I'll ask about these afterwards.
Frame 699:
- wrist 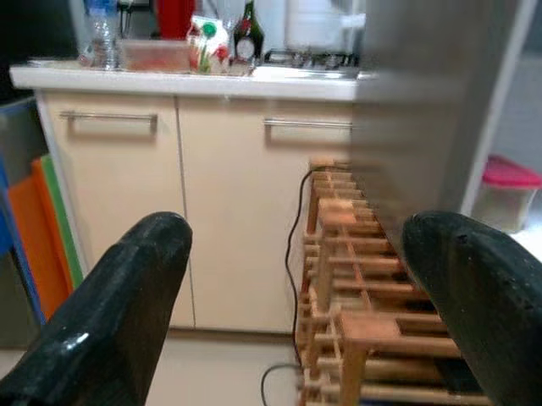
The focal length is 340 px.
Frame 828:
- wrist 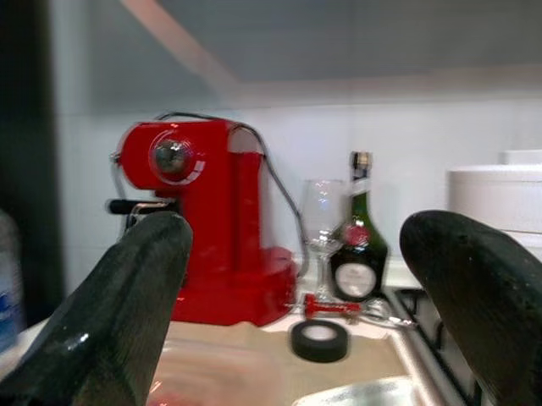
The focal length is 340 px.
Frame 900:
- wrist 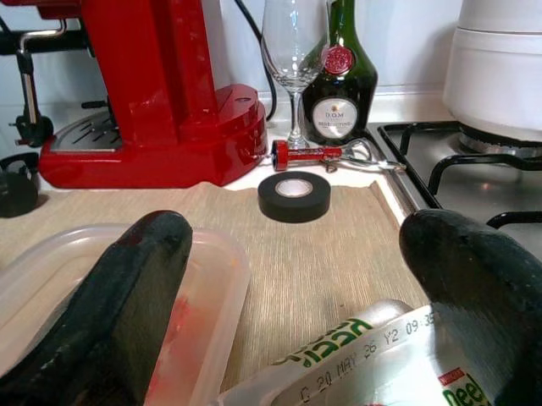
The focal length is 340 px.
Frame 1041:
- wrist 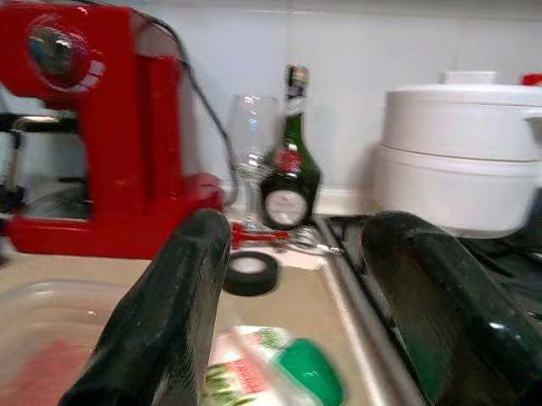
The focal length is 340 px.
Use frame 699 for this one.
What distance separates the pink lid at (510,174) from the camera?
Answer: 379 mm
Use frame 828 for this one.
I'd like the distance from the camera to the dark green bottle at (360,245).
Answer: 523 mm
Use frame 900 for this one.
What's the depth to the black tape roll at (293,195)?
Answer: 329 mm
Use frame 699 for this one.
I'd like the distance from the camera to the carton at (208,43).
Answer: 686 mm
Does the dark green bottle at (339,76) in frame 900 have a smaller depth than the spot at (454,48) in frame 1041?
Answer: yes
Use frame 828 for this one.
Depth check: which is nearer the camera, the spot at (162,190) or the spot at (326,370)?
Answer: the spot at (326,370)
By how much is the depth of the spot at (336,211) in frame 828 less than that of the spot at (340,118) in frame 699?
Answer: 187 mm
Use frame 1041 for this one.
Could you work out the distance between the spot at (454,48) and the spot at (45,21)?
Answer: 584 mm
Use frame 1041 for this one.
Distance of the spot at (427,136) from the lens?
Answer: 386 mm
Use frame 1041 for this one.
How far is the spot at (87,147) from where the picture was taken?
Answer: 388 mm
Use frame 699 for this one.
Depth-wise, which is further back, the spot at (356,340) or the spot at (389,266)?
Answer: the spot at (389,266)
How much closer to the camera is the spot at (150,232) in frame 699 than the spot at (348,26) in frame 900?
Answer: 317 mm
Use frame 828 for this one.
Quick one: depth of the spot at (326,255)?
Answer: 528 mm
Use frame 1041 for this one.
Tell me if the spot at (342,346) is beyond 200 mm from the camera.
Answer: yes
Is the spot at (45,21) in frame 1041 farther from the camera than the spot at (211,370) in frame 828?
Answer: yes
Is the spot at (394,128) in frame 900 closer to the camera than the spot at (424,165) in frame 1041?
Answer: no
